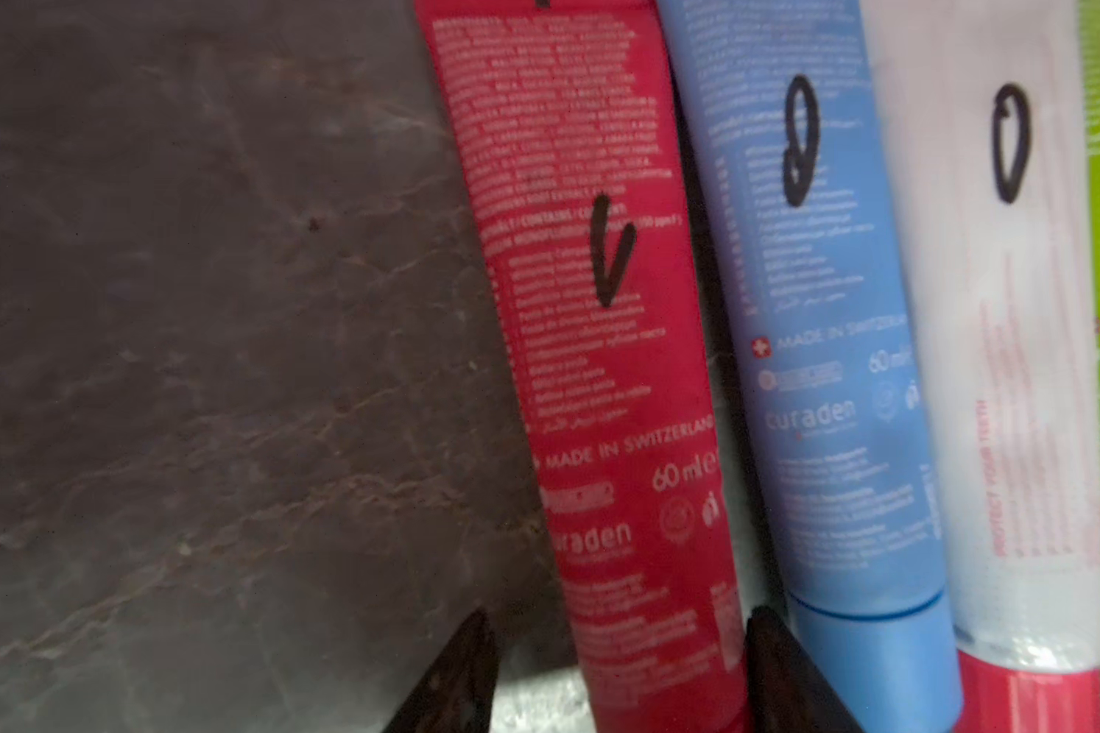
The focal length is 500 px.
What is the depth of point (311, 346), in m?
0.093
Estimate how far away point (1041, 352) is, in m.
0.094
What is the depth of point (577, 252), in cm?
8.6
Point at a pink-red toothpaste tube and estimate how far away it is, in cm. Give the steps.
Pixel: (548, 48)
Opposite edges: (520, 406), (705, 361)
Span in the image = √((705 - 520)² + (406 - 361)²) = 190 px
Real span ≈ 3.3 cm
Depth = focal length × real span / span in the image = 500 × 3.3 / 190 = 8.7 cm
